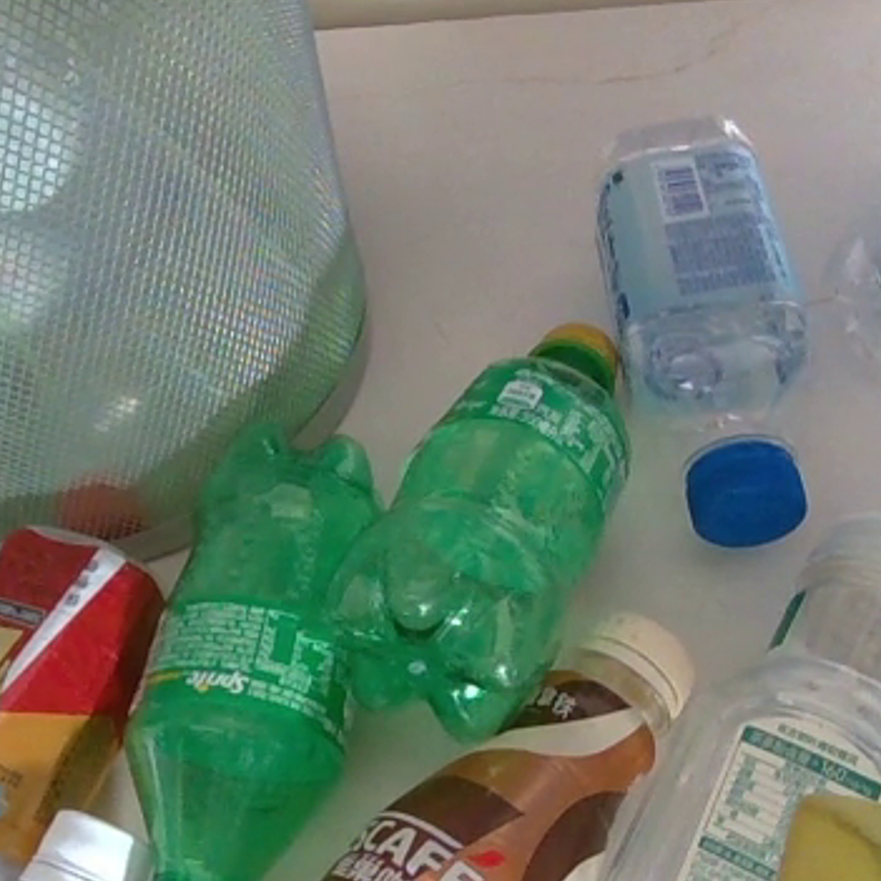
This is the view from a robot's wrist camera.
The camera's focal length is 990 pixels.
Question: Would it be wrong to deny that the loose blue cap near x=739, y=490 is to the left of the red-labelled bottle near x=31, y=678, from the camera's perspective?
Answer: no

Question: Suppose wrapping paper unrolled sideways across the frame reached the loose blue cap near x=739, y=490 first and the red-labelled bottle near x=31, y=678 second. Which edge, left or right, did it start at?
Answer: right

Question: Tearing strips off a print of this image starting at its bottom, which of the loose blue cap near x=739, y=490 or the red-labelled bottle near x=31, y=678 is torn away first?
Answer: the red-labelled bottle

